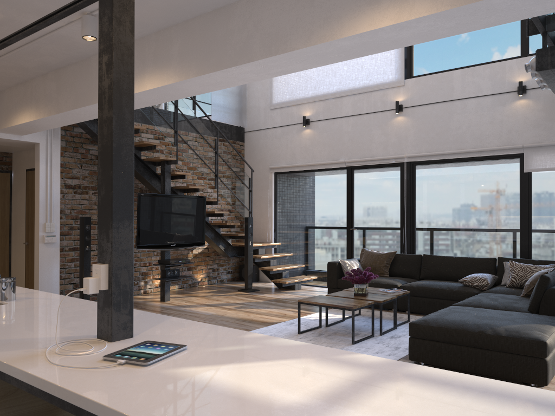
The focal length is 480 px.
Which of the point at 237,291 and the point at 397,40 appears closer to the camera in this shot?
the point at 397,40

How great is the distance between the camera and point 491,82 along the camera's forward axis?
21.4 feet

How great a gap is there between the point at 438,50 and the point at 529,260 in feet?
10.8

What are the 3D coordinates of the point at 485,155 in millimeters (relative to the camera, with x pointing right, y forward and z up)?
(2847, 6565, 823)

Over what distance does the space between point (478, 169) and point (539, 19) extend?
305 centimetres

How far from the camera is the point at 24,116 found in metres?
5.23

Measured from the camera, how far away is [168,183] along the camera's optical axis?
6.87m

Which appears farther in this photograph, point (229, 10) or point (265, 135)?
point (265, 135)

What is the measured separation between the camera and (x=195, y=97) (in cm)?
848

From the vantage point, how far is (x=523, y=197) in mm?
6333

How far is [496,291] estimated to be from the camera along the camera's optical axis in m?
5.40

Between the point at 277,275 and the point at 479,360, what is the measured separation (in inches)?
193

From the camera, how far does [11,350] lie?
5.59 ft

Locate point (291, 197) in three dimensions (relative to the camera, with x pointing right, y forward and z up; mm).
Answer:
(250, 8709, 326)

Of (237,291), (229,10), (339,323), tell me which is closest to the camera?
(229,10)

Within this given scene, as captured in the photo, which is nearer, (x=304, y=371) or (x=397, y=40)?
(x=304, y=371)

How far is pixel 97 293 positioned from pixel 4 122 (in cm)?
468

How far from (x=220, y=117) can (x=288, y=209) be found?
2085 millimetres

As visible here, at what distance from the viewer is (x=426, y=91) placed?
7102 millimetres

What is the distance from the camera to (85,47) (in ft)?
13.7

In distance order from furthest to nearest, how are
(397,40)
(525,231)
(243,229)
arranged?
(243,229) > (525,231) > (397,40)

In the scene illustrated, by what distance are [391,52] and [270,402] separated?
7.12 m

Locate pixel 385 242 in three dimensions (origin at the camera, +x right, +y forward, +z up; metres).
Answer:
(1.70, 7.59, -0.44)
